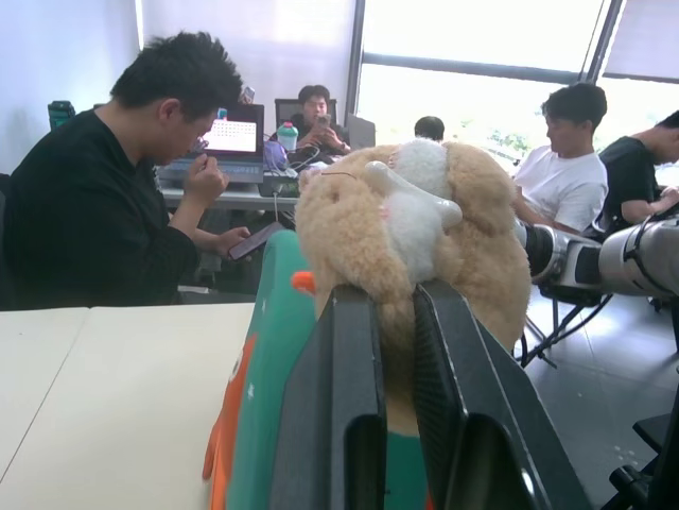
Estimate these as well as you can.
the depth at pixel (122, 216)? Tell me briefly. About 0.793 m.
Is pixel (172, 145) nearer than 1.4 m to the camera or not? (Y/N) Y
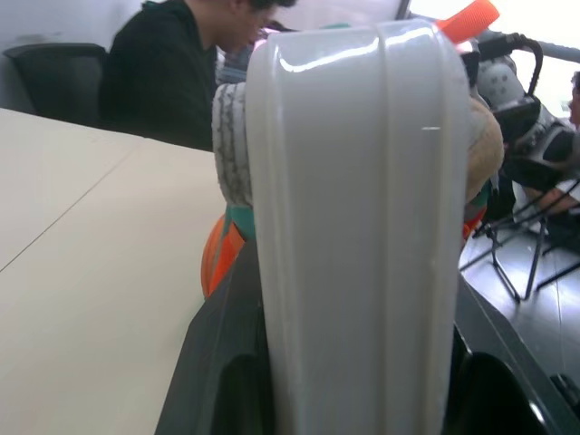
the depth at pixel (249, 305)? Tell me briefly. About 0.065 m.
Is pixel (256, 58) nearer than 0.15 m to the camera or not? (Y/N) Y
